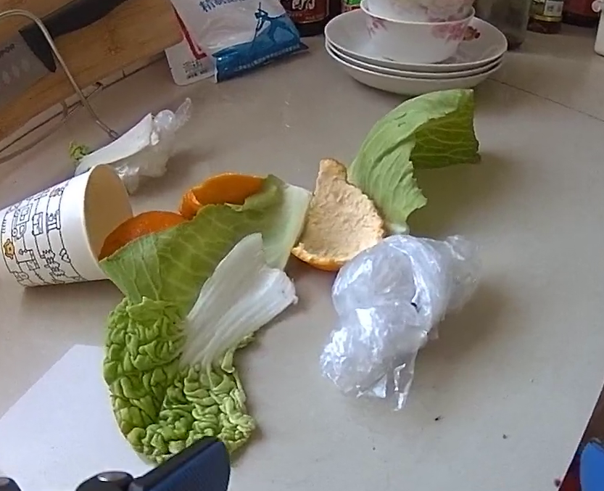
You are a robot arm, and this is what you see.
Question: How much farther off is the surface at column 31, row 282 than the surface at column 560, row 344? Report lengths in millimeters. Roughly is fine.
Answer: 41mm

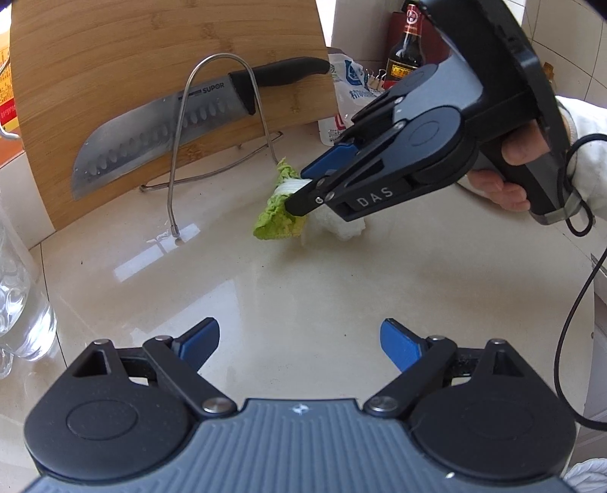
Question: How much farther off is the surface at column 307, row 125 than the surface at column 209, row 145? Report lengths in millimeters. Roughly is fine.
Answer: 185mm

